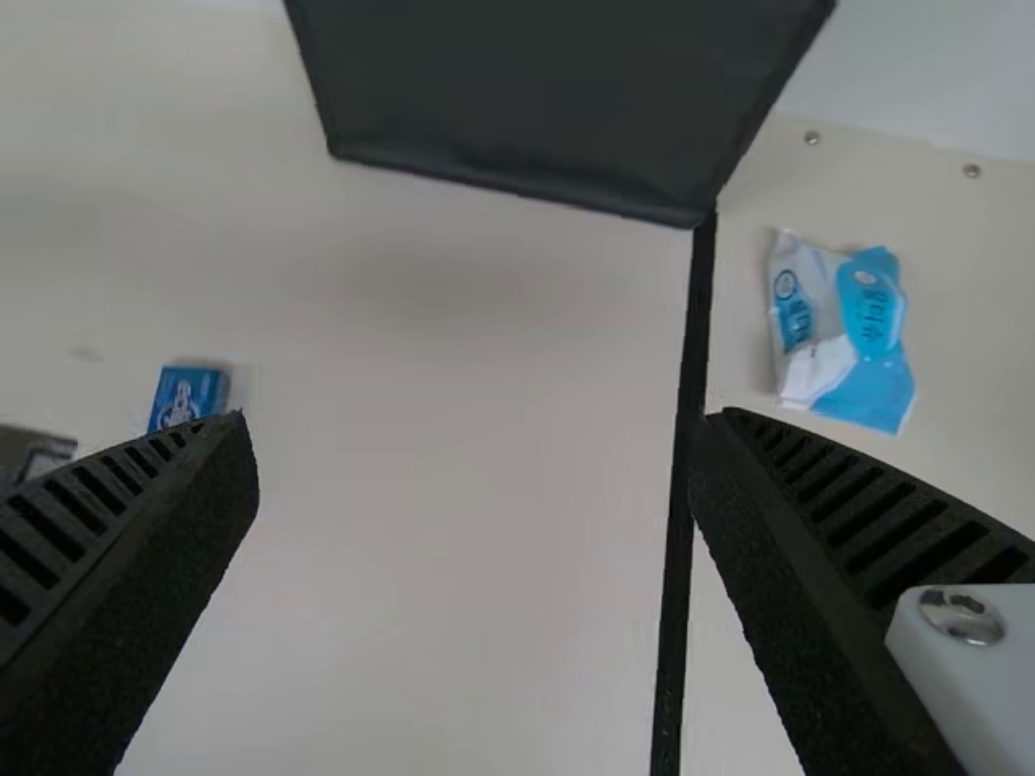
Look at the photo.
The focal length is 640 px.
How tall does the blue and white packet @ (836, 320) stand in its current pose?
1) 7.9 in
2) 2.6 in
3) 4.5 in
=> 2)
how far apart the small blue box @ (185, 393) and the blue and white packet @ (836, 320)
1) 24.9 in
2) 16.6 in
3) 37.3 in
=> 2)
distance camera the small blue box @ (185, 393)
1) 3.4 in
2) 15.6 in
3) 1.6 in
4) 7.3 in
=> 2)
